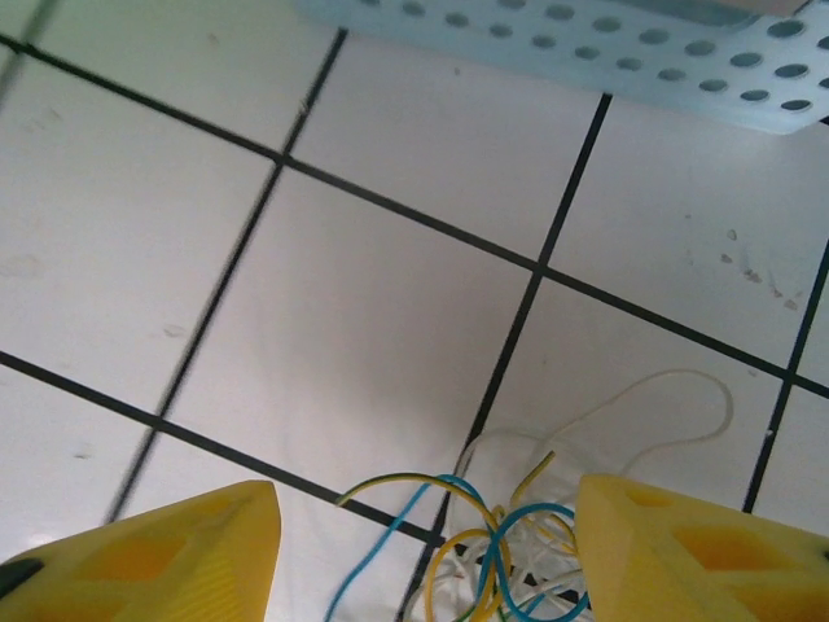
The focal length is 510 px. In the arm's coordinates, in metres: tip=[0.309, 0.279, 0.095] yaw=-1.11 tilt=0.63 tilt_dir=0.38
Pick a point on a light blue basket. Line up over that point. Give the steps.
Light blue basket: pixel (732, 65)
Going straight down, the gripper lands at: (410, 456)
Gap right in the picture ~ 0.101 m
Gap up in the picture ~ 0.117 m
Picture right, in the arm's axes = (cos(yaw), sin(yaw)) = (cos(-1.11), sin(-1.11)) = (0.445, -0.896)
Picture up, in the arm's axes = (-sin(yaw), cos(yaw)) = (0.896, 0.445)
Move = gap right * picture right + gap up * picture up = 0.101 * (0.445, -0.896) + 0.117 * (0.896, 0.445) = (0.150, -0.038) m
New position = tip + move = (0.309, 0.279) + (0.150, -0.038) = (0.459, 0.241) m
Length of the move = sqrt(0.150**2 + (-0.038)**2) = 0.155 m
Lined up already (within 0.02 m)? 0.155 >= 0.02, so no
